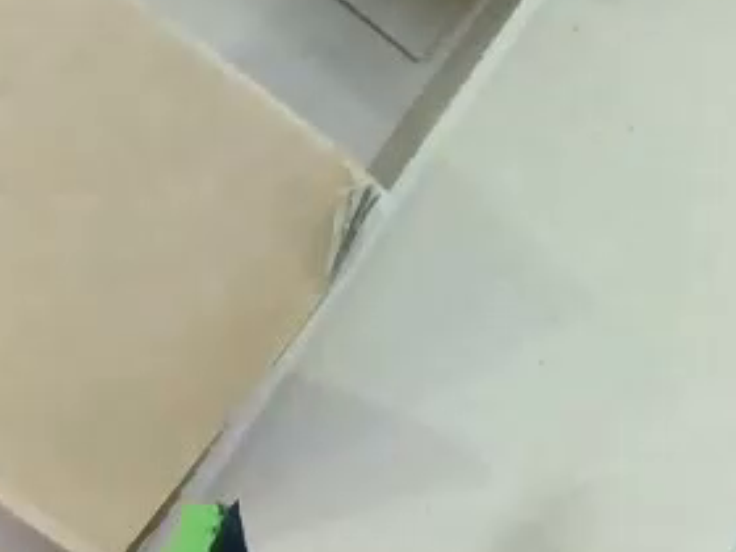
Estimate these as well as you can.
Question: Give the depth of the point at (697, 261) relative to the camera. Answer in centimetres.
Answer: 25.7 centimetres

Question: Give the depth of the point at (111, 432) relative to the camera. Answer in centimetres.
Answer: 21.5 centimetres

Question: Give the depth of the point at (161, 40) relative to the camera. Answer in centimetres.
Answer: 18.3 centimetres

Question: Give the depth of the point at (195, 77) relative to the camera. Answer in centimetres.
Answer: 18.5 centimetres

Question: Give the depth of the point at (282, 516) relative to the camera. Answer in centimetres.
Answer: 24.3 centimetres

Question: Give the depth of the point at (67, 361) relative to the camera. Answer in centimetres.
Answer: 21.0 centimetres

